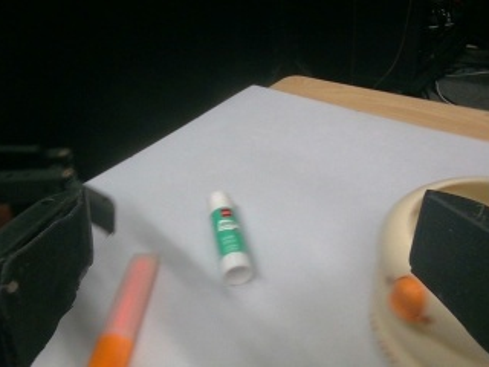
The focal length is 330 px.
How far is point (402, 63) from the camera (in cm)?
140.2
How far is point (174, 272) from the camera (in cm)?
30.0
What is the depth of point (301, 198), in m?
0.339
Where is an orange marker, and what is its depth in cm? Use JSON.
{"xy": [115, 346], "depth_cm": 24.1}
